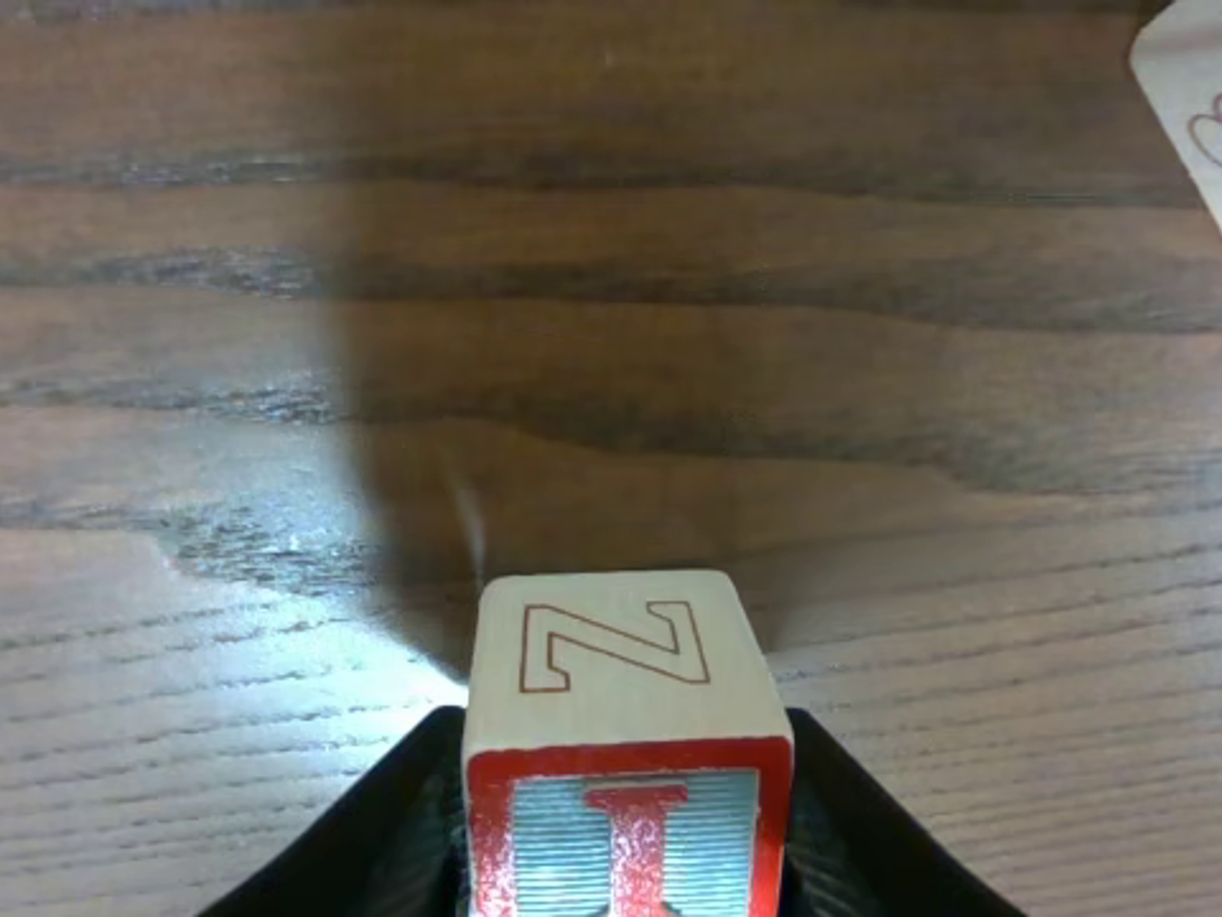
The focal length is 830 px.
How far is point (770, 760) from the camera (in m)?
0.074
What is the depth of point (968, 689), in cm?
11.2
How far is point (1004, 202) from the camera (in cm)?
8.8
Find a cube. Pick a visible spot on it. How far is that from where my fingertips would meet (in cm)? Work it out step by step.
Where the fingertips would meet: pixel (603, 752), depth ≈ 9.5 cm
Cube: pixel (625, 724), depth ≈ 7.5 cm
Ahead = object depth - fingertip depth = 7.5 - 9.5 = -2.0 cm
Right of the fingertips ≈ 0.2 cm
Down from the fingertips ≈ -1.0 cm
Distance = √(ahead² + right² + down²) = √((-2.0)² + 0.2² + (-1.0)²) = 2.2 cm
